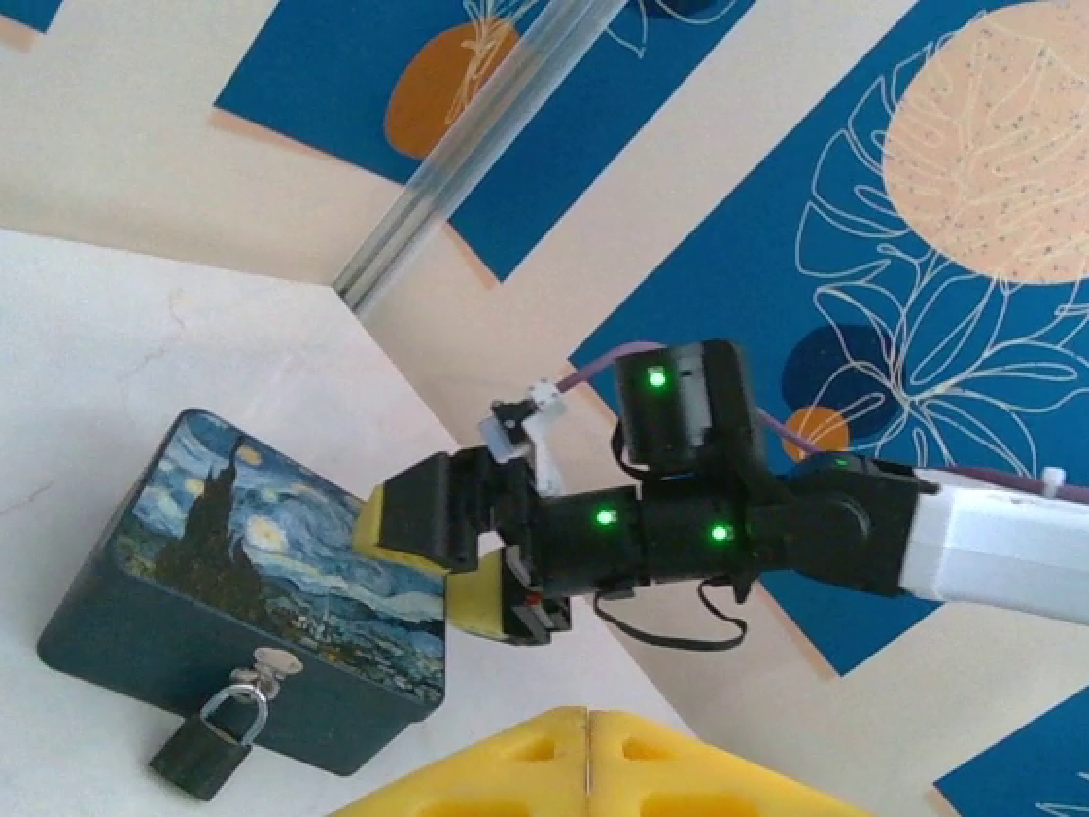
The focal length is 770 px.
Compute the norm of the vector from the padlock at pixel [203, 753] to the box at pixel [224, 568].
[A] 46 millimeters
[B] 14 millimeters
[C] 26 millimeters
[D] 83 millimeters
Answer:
D
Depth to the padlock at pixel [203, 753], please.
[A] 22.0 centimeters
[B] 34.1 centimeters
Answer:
B
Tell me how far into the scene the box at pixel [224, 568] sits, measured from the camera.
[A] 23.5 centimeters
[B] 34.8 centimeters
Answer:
B
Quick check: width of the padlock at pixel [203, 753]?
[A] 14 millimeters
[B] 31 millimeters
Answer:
B
